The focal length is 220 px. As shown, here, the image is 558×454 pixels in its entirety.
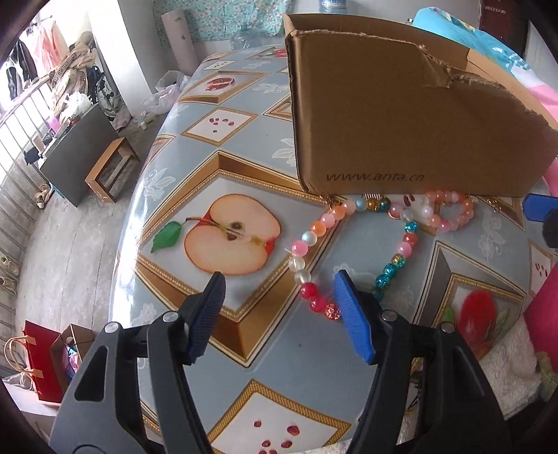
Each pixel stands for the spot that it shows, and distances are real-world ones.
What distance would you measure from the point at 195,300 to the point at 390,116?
0.13 m

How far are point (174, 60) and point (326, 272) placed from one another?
2.15 meters

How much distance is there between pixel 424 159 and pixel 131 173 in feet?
4.16

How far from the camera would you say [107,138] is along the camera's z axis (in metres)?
0.94

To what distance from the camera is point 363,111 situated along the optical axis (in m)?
0.10

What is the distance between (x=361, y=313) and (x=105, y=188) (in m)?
1.15

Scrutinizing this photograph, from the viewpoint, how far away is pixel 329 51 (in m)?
0.07

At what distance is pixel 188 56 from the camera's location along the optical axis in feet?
4.29

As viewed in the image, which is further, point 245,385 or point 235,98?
point 235,98

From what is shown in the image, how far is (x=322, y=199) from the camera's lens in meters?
0.16

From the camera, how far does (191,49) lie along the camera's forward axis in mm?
1286

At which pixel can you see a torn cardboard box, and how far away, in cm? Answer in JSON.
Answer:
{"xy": [394, 118], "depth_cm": 9.4}

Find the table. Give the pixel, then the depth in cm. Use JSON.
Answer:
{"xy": [296, 353], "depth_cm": 10.5}

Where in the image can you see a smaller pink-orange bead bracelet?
(453, 213)

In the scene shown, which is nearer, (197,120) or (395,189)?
(395,189)

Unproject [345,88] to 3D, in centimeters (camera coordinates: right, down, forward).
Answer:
(3.1, -6.4, 8.5)

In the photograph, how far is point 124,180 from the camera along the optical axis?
0.93 m

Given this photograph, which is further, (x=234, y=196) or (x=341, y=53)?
(x=234, y=196)

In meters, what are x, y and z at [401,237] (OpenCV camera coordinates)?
(0.086, 0.011, 0.135)

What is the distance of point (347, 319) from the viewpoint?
92 mm
